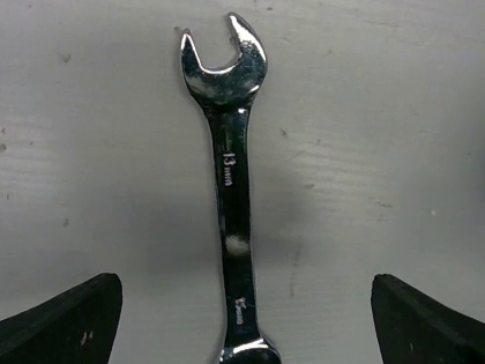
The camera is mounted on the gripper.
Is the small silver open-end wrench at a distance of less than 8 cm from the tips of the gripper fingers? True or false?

True.

